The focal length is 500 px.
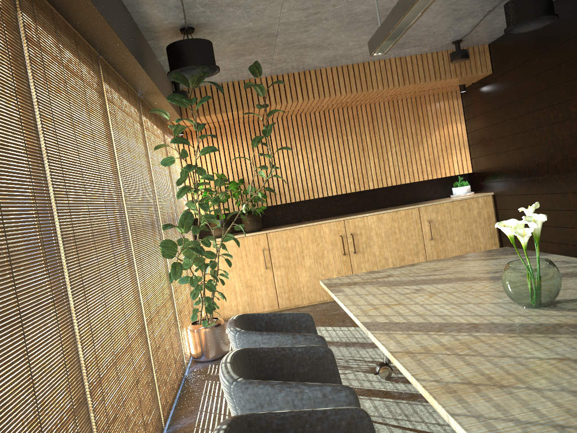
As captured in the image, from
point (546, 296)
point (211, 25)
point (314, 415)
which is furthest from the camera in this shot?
point (211, 25)

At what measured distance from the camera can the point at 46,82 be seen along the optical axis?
2695 millimetres

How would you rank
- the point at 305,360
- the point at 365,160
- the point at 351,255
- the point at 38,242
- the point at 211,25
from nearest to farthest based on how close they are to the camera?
1. the point at 38,242
2. the point at 305,360
3. the point at 211,25
4. the point at 351,255
5. the point at 365,160

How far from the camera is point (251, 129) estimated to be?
832cm

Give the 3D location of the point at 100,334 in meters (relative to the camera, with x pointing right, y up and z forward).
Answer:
(-1.09, -0.68, 2.90)

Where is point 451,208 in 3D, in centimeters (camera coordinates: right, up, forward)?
(261, 12, 800)

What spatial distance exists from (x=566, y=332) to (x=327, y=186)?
6.34 metres

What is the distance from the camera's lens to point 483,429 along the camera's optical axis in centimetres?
151

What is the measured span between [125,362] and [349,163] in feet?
19.3

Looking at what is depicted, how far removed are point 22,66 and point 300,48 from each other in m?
4.18

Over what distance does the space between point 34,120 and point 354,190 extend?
6471 millimetres

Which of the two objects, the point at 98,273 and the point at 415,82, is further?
the point at 415,82

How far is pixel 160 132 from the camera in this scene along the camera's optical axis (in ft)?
21.5

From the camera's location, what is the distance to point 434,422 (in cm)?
350

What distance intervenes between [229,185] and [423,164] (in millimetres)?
3331

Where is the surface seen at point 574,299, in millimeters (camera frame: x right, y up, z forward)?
(1546, -446, 2702)

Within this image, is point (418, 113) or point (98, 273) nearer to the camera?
point (98, 273)

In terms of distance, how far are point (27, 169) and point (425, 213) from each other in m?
6.61

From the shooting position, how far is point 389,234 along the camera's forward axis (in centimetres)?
793

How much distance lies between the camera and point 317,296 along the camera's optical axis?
7855 mm

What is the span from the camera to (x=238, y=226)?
5883 mm

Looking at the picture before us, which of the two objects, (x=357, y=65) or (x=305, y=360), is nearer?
(x=305, y=360)

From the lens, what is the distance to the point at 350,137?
333 inches
